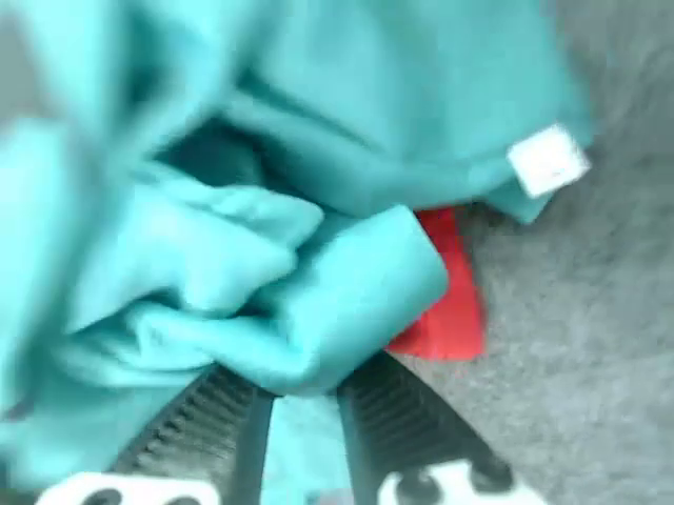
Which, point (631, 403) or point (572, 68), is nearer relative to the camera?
point (572, 68)

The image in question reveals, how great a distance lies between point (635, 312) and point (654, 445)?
0.05 m

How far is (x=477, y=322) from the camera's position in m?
0.16

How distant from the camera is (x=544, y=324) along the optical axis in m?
0.16

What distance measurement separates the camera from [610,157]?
144mm

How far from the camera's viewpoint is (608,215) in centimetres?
14.9

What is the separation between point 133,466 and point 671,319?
16.2cm

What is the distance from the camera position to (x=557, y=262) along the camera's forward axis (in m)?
0.16

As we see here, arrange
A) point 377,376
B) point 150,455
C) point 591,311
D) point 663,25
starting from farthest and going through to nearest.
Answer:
point 591,311 → point 663,25 → point 377,376 → point 150,455

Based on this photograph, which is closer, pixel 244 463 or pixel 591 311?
pixel 244 463

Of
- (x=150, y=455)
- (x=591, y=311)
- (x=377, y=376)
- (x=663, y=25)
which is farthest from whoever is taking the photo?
(x=591, y=311)

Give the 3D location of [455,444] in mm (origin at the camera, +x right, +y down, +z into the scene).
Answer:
(21, 34, 85)

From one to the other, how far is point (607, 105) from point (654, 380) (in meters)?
0.09

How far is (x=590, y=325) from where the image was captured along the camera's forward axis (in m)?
0.16

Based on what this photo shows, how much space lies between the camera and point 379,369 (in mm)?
114

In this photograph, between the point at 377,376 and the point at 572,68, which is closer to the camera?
the point at 377,376

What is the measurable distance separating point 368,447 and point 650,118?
12.6cm

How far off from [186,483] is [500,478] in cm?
4.9

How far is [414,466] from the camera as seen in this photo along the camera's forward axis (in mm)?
80

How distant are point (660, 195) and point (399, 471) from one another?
0.403ft

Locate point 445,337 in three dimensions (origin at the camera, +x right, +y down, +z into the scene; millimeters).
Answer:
(36, 27, 156)

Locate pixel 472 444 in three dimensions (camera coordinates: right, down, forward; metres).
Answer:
(0.024, 0.034, 0.084)

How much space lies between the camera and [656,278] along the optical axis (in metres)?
0.15
